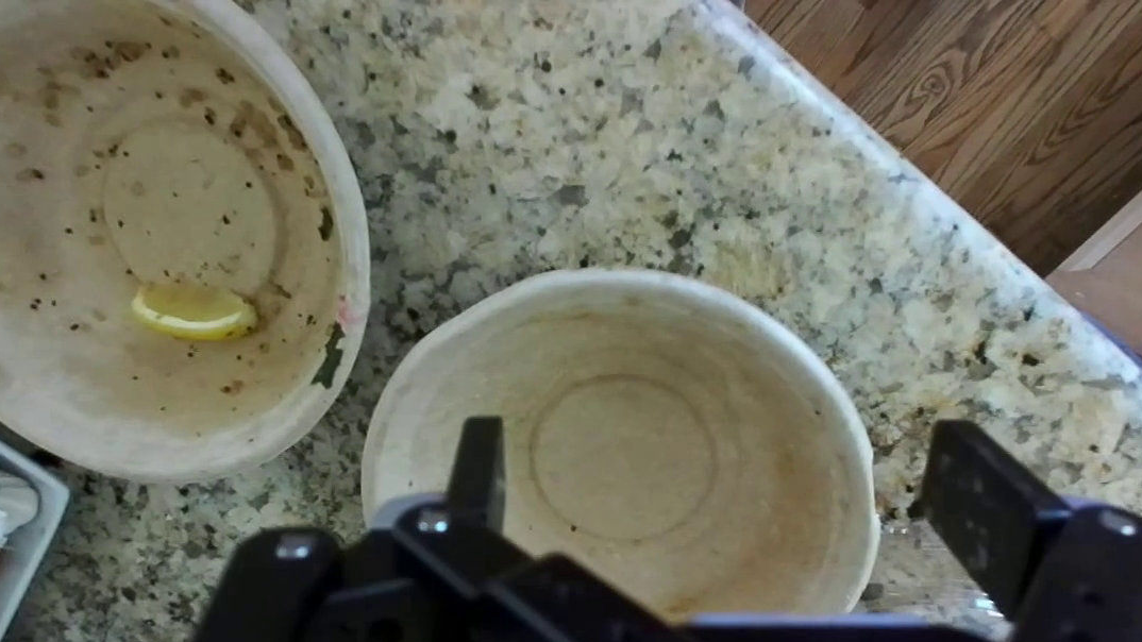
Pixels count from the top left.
Input: Suppose a robot must pull the lemon wedge, not push it, so it lines up with the image centre. Which side of the lemon wedge should the gripper hold, right or left?
Options: right | left
Output: right
Input: Is the right half of the image free of the lemon wedge?
Options: yes | no
Output: yes
